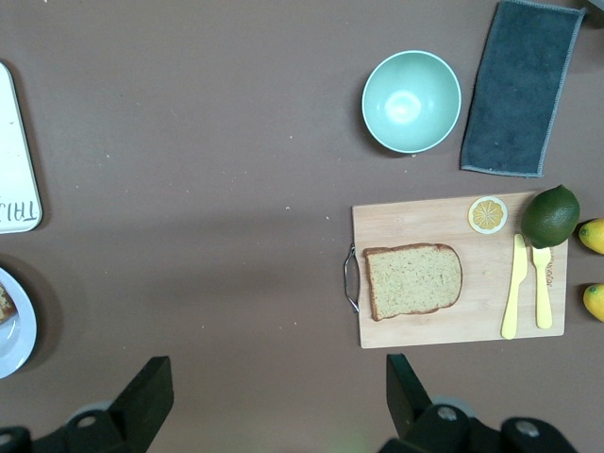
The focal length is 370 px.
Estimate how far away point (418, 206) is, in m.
0.561
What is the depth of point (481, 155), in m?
0.545
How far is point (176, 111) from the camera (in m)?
0.550
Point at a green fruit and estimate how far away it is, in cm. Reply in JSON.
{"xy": [550, 217], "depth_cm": 49.3}
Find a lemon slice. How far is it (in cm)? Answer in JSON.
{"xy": [487, 214], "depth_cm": 55.6}
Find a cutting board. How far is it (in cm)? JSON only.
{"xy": [432, 221], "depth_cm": 56.3}
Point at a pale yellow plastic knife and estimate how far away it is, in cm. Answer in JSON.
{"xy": [521, 261], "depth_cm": 56.6}
